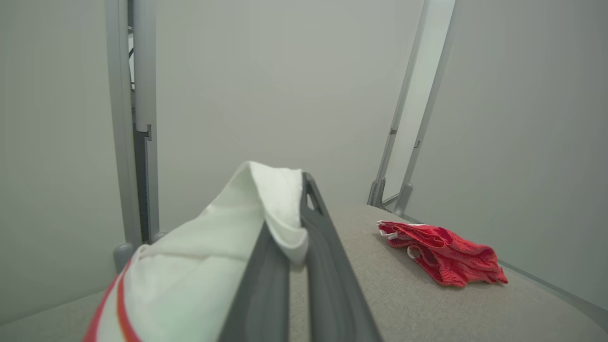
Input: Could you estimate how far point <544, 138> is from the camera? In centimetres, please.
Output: 66.1
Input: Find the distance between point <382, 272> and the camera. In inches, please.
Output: 14.2
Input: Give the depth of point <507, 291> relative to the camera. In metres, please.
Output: 0.363
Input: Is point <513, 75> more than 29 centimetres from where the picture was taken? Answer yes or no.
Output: yes
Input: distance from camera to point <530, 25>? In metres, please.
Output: 0.655
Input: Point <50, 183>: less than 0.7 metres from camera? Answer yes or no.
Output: yes
